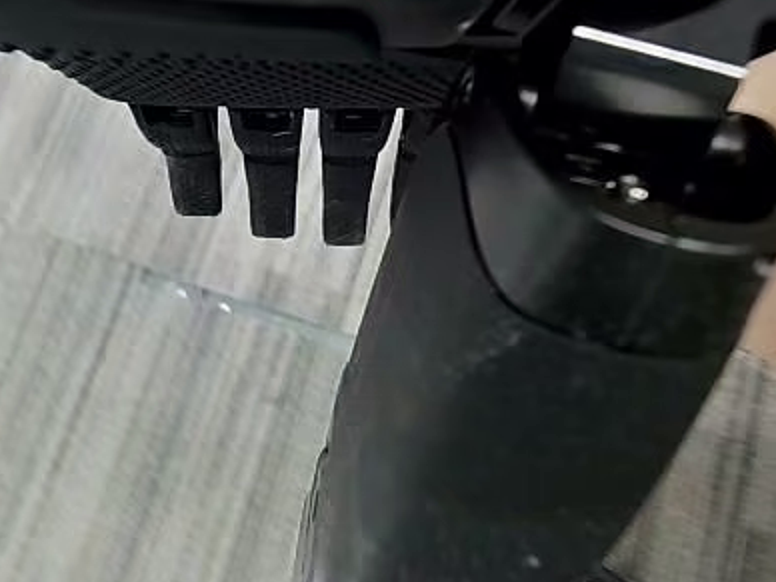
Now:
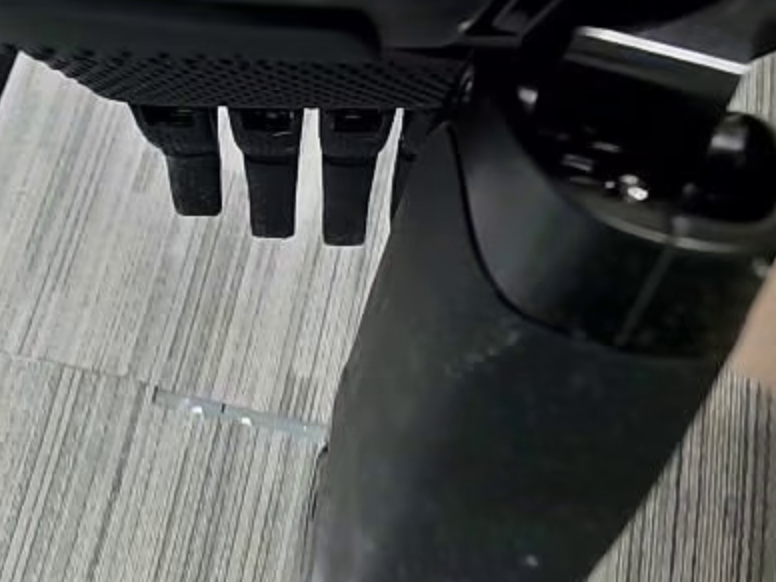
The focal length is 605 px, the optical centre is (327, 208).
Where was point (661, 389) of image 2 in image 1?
on the gripper
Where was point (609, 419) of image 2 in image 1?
on the gripper
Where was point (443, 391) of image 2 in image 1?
on the gripper
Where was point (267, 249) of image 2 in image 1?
hidden
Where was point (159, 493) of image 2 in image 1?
[139, 361]
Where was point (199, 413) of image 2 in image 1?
[182, 295]
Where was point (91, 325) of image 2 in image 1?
[89, 206]
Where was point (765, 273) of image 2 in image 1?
on the gripper
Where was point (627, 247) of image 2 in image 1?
on the gripper
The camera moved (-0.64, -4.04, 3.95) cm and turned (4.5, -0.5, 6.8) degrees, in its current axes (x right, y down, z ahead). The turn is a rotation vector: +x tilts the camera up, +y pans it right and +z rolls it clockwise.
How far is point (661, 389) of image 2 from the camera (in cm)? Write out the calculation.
In image 1: it moves with the camera, so can't triangulate
Depth ≈ 6.0 cm
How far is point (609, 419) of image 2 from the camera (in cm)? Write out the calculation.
In image 1: it moves with the camera, so can't triangulate
Depth ≈ 6.2 cm
